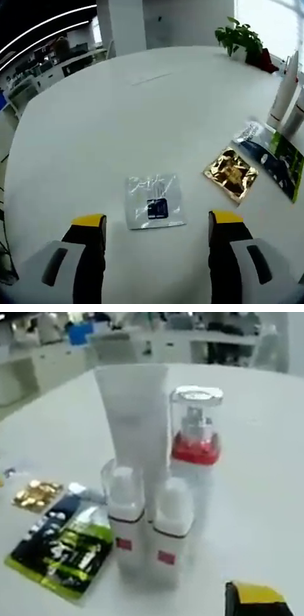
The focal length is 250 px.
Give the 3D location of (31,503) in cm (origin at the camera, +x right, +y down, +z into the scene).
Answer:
(-17.7, 5.9, 33.3)

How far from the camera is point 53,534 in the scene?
0.278 m

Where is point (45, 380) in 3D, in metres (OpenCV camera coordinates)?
(-1.231, -1.048, 2.684)

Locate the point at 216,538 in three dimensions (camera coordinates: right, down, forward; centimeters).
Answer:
(7.8, 8.3, 27.3)

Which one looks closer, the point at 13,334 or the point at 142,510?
the point at 142,510

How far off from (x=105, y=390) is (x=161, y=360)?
2.319 meters

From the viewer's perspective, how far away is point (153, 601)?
210mm

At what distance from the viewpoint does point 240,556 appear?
249 mm

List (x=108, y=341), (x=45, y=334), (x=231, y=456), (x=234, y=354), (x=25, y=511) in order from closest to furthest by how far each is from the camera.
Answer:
(x=25, y=511) < (x=231, y=456) < (x=108, y=341) < (x=234, y=354) < (x=45, y=334)

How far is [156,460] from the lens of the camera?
214mm

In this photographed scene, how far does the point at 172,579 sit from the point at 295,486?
252 mm

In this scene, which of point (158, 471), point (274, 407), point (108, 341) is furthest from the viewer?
point (108, 341)

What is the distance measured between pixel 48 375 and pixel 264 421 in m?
2.739

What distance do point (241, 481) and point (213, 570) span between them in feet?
0.524

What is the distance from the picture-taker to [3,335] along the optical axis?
3893 mm

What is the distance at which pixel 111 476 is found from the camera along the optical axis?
0.590ft

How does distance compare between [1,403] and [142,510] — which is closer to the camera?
[142,510]

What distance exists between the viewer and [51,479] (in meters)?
0.385

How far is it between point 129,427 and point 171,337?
7.863ft

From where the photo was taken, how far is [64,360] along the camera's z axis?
2451 millimetres

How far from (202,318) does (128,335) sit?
2469 mm

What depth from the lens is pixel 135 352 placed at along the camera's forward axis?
6.213 ft

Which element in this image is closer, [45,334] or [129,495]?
[129,495]
